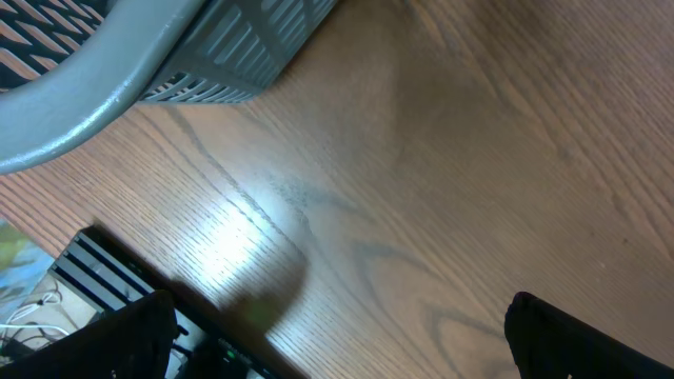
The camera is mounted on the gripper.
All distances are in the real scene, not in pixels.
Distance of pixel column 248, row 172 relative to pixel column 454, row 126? Measured point to point, pixel column 454, row 126 and pixel column 248, row 172 are 22.6cm apart.
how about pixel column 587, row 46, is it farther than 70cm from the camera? No.
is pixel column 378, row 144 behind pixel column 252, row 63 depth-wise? Yes.
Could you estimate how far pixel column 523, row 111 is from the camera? From the viewpoint of this photo, pixel column 523, row 111 is 36.0cm away.
